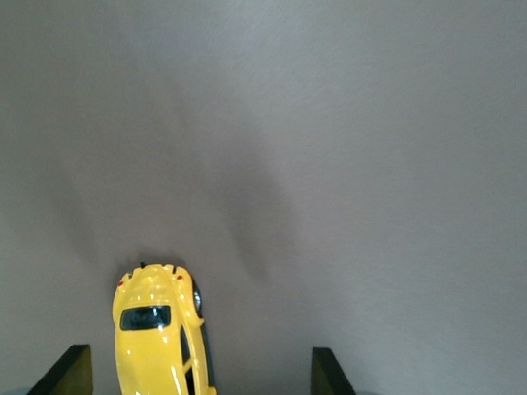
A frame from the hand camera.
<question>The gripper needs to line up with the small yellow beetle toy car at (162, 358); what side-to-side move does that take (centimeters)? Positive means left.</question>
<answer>2.2</answer>
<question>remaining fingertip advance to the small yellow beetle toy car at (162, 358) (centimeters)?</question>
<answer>1.9</answer>
